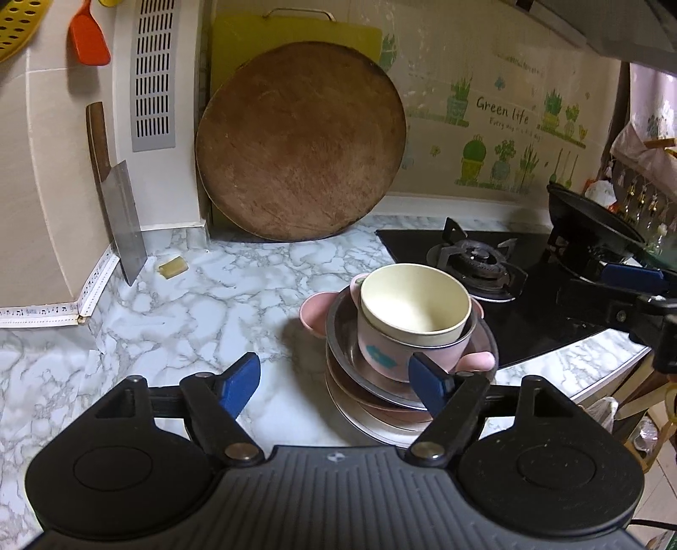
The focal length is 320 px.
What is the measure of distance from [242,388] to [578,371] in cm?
49.4

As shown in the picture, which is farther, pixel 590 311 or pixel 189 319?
pixel 590 311

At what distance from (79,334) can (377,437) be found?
372 mm

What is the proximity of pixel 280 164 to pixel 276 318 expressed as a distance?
255 mm

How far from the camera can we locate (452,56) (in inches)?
21.78

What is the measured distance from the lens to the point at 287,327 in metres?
0.412

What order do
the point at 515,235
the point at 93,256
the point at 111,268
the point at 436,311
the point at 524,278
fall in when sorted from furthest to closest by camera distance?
the point at 515,235 > the point at 524,278 > the point at 111,268 > the point at 93,256 > the point at 436,311

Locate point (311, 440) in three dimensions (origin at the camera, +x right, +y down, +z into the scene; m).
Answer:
(-0.023, 0.155, 0.282)

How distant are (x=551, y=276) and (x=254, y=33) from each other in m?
0.784

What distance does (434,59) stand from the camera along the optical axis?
553 millimetres

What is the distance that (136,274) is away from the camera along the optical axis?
460 millimetres

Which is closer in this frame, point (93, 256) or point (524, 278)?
point (93, 256)

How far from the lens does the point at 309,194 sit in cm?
54.9

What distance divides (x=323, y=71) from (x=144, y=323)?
46.0 cm

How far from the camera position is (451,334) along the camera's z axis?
25.7cm

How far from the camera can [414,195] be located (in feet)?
2.439

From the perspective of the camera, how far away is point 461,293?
0.300 meters

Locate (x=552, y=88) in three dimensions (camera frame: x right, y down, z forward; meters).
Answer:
(0.635, -0.563, 0.629)

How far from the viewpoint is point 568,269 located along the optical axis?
63.2 centimetres

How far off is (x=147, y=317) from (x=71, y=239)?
157mm

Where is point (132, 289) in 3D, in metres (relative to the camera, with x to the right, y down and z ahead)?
(-0.326, 0.013, 0.436)

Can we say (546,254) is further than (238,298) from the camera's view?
Yes

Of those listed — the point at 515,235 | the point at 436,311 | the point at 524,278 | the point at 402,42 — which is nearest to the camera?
the point at 436,311
